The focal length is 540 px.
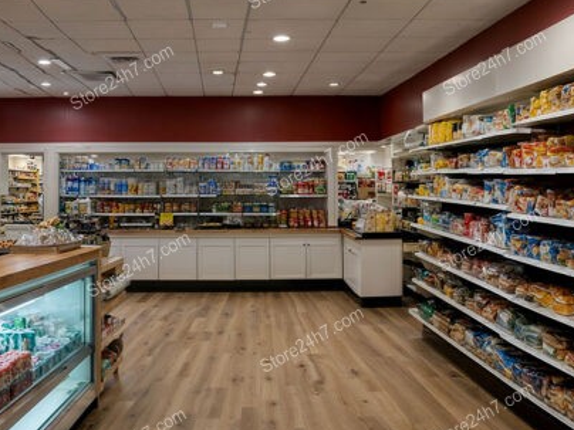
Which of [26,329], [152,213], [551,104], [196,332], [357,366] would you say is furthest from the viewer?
[152,213]

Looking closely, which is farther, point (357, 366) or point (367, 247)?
point (367, 247)

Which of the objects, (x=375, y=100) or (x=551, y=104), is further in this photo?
(x=375, y=100)

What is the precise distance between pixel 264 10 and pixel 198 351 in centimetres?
330

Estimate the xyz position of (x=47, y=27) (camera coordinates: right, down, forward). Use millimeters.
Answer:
(-2367, -1860, 5070)

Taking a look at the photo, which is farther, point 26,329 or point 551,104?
point 551,104

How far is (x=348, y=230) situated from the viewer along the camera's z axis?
8.37 meters

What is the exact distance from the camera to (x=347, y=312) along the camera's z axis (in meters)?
7.25

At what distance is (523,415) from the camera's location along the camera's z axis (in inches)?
159

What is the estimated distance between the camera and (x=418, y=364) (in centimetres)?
513

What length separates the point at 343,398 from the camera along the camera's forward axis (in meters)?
4.19

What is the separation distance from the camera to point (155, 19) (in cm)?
496

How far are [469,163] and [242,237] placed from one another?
4.43 metres

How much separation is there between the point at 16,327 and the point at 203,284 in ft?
19.0

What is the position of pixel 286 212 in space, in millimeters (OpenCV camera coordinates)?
(-36, -47, 9258)

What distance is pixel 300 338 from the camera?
19.3 ft

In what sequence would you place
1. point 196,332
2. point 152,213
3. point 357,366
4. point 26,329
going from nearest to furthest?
point 26,329 < point 357,366 < point 196,332 < point 152,213

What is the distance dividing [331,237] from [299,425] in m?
5.32

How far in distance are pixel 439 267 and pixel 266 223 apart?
3885mm

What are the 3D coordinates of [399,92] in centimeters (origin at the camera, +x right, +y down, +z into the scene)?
(168, -185, 846)

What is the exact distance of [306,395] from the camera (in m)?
4.23

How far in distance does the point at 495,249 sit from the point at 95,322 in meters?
3.09

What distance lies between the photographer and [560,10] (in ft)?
14.6
